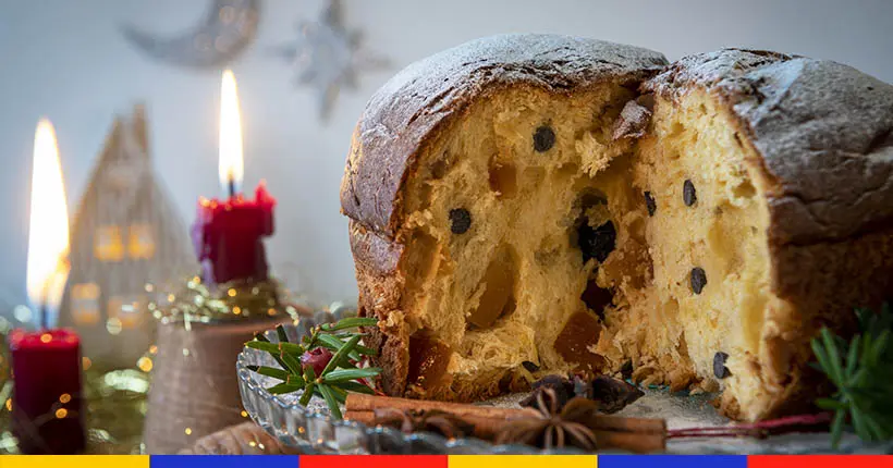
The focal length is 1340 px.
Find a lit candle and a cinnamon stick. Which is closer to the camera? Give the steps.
Lit candle: pixel (48, 345), depth ≈ 55.9 cm
Cinnamon stick: pixel (497, 425), depth ≈ 48.6 cm
Comparison: 48.6 < 55.9
Closer: cinnamon stick
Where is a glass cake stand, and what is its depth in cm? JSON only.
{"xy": [427, 443], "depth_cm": 46.1}
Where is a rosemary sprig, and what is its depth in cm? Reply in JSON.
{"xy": [332, 370], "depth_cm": 54.9}
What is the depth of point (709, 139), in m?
0.52
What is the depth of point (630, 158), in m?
0.58
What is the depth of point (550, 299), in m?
0.59
